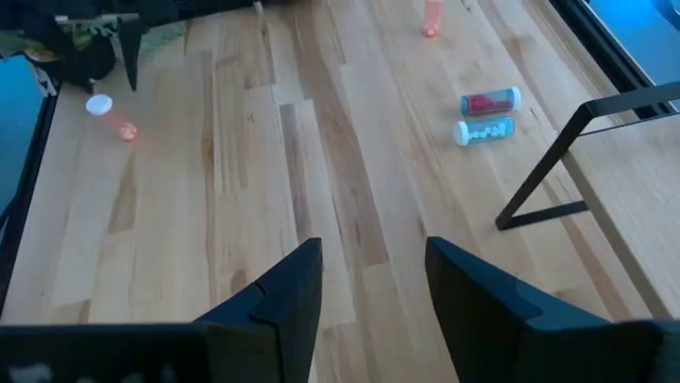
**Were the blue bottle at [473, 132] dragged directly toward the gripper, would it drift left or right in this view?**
left

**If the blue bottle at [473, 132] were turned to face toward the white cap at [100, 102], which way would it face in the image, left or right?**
left

